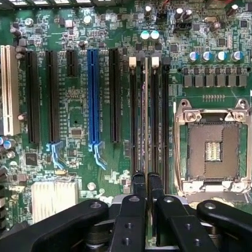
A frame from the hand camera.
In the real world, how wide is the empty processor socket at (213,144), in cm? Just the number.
4.8

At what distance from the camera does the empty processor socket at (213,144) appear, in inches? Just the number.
9.1

